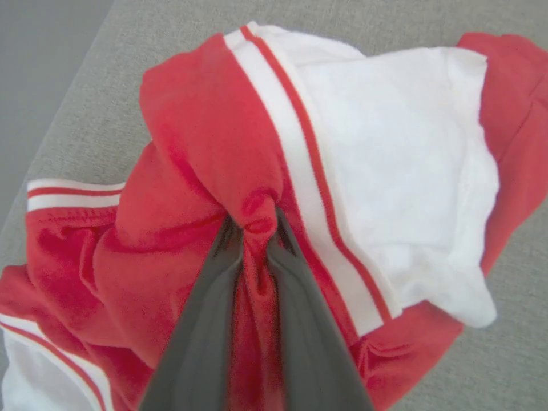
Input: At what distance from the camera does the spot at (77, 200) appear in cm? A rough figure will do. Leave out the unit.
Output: 14
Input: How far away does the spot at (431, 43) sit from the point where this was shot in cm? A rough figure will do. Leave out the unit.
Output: 18
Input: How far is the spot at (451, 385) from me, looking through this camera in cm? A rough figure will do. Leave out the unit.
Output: 14
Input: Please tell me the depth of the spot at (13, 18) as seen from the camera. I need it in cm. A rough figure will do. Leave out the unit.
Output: 63
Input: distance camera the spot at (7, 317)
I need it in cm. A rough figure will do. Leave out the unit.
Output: 13
